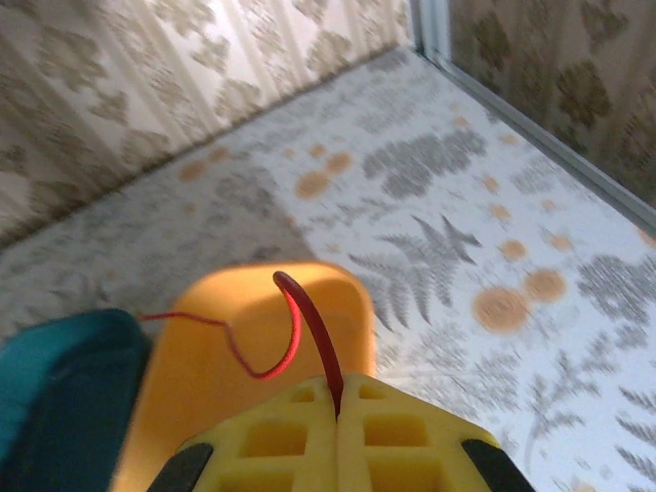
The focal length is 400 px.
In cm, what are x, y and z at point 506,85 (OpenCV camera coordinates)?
(21.7, -19.7, 48.9)

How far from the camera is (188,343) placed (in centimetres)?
32.4

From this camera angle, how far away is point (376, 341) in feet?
1.075

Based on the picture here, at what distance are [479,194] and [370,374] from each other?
22.0 centimetres

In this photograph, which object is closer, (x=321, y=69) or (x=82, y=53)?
(x=82, y=53)

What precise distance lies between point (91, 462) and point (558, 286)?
40.9cm

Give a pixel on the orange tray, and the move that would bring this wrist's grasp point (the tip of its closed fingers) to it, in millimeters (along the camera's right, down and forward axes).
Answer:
(220,359), offset (-98, 64, 257)

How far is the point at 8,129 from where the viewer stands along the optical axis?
46.3 centimetres

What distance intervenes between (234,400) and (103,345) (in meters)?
0.148

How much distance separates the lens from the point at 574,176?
1.195 ft

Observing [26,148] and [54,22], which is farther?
[26,148]

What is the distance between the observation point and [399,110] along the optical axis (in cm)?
48.2

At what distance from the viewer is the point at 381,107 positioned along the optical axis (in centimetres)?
49.5

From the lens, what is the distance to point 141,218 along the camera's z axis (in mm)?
500

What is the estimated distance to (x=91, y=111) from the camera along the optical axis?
0.484 metres

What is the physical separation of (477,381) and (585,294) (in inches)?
4.27

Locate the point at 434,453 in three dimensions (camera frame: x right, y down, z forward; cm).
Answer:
(1.6, 3.1, 6.0)

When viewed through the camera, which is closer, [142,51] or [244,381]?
[244,381]
